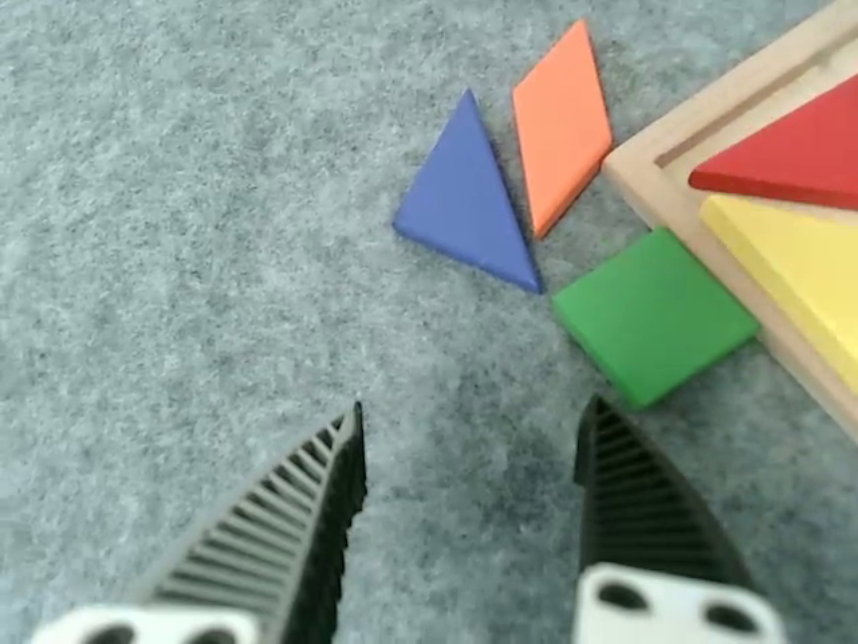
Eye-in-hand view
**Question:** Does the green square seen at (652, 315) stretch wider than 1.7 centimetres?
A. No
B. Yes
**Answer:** B.

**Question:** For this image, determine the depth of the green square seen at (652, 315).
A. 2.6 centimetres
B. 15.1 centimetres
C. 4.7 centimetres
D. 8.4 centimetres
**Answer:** B.

